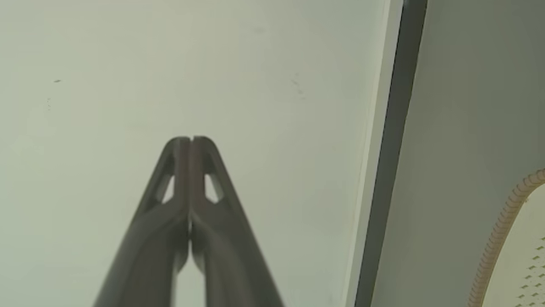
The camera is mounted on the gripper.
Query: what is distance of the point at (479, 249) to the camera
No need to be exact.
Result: 64 cm
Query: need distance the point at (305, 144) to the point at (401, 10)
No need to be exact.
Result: 26 cm
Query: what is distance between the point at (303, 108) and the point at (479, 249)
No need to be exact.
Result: 33 cm
